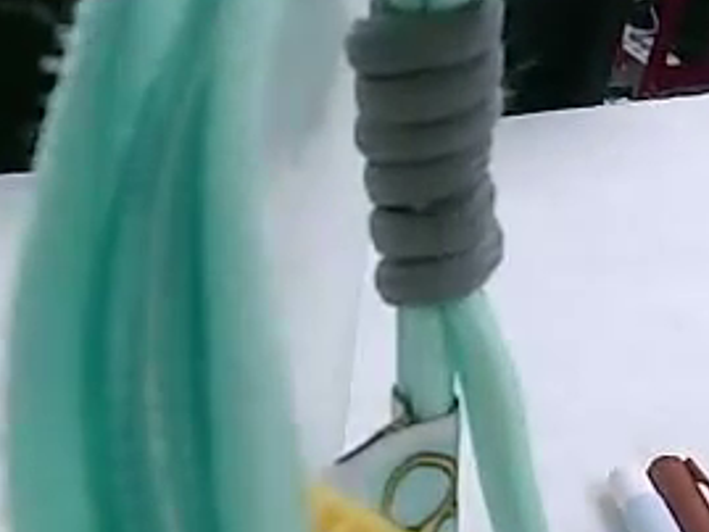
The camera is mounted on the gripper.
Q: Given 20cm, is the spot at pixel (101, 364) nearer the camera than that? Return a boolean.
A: true
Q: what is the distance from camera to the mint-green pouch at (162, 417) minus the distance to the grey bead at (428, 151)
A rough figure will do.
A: -4cm
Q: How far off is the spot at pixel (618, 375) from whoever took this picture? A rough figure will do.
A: 38cm
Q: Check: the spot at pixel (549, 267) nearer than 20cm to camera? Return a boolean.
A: false
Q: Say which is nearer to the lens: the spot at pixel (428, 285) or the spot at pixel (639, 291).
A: the spot at pixel (428, 285)
